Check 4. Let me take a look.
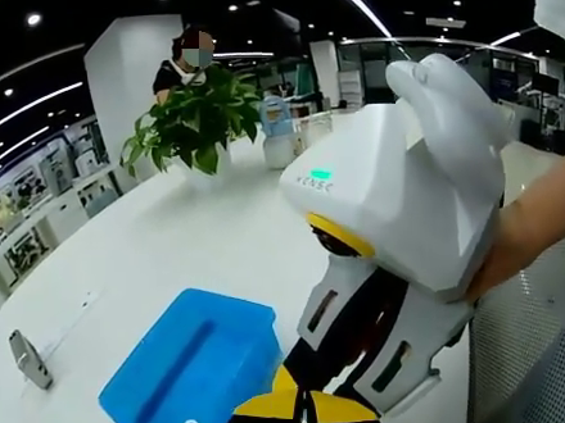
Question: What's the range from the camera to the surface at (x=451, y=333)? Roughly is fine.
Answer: 0.09 m.

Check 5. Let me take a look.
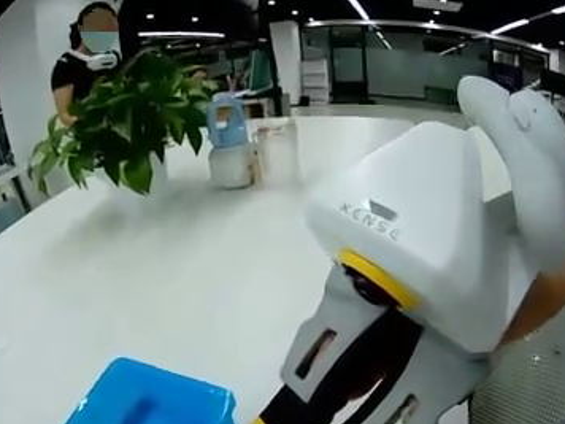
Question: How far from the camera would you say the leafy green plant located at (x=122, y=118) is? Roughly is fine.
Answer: 0.51 m.

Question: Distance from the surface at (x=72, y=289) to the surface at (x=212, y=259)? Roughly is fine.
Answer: 0.23 m.

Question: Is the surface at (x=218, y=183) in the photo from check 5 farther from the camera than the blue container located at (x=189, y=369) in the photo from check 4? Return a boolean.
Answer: True

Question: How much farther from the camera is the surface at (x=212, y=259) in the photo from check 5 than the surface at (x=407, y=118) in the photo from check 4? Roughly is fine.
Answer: 0.40 m.

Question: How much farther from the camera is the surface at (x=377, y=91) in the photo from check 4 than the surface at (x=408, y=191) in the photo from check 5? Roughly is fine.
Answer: 5.13 m.

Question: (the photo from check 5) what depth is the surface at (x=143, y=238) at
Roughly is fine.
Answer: 0.56 m.

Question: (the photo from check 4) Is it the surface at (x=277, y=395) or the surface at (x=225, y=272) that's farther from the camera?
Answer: The surface at (x=225, y=272).

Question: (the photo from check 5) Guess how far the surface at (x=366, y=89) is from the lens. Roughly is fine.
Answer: 5.57 m.

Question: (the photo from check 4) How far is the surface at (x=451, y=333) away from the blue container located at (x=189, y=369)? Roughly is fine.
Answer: 0.26 m.

